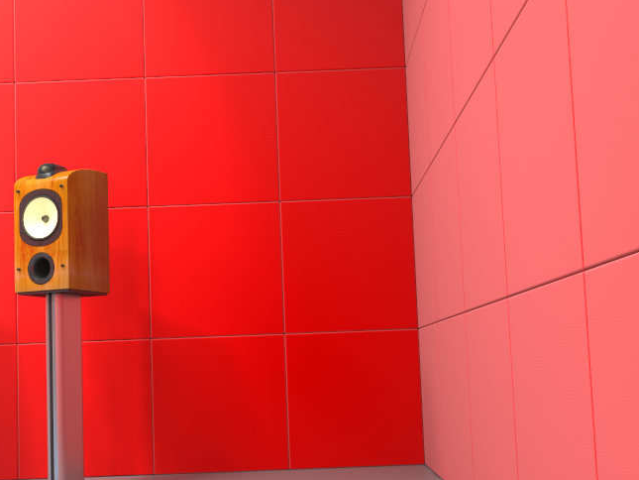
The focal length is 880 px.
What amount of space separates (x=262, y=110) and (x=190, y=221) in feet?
1.65

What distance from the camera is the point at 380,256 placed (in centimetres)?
330

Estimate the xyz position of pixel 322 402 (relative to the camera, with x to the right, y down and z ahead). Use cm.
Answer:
(1, 60, 322)

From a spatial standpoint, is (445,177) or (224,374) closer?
(445,177)

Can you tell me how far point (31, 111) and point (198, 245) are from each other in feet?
2.71

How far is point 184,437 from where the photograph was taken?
3.20m

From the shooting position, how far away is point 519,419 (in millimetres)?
1705

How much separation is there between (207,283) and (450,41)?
1.37 meters

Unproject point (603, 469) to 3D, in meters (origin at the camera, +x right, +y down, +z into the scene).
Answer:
(0.40, 0.32, 1.22)

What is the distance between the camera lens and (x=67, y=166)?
11.0 feet

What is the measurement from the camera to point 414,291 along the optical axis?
3286 millimetres

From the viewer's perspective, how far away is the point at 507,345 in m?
1.79

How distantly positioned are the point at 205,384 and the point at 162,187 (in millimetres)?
758

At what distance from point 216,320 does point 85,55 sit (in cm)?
114

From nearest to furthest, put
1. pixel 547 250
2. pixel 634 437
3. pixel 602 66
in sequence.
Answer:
pixel 634 437 < pixel 602 66 < pixel 547 250

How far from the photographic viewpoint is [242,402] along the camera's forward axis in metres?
3.22

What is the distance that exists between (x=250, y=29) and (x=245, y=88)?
234mm

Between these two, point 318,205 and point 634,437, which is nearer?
point 634,437

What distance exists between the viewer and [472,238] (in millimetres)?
2150

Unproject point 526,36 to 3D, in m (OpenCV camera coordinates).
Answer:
(0.37, -0.36, 1.58)

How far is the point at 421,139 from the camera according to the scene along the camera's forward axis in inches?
119

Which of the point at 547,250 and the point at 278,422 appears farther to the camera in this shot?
the point at 278,422

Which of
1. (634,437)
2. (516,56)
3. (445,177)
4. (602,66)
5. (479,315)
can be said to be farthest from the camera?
(445,177)
